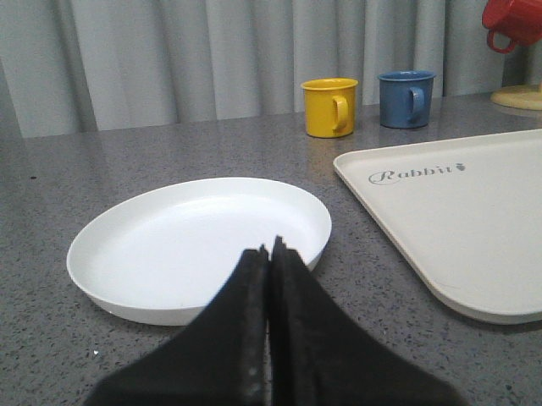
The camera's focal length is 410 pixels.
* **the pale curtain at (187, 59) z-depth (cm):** 69.3
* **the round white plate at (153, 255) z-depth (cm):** 31.3
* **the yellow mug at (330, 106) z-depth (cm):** 54.4
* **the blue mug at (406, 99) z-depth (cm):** 55.7
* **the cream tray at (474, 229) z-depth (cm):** 30.6
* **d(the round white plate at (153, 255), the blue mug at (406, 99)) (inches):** 15.8
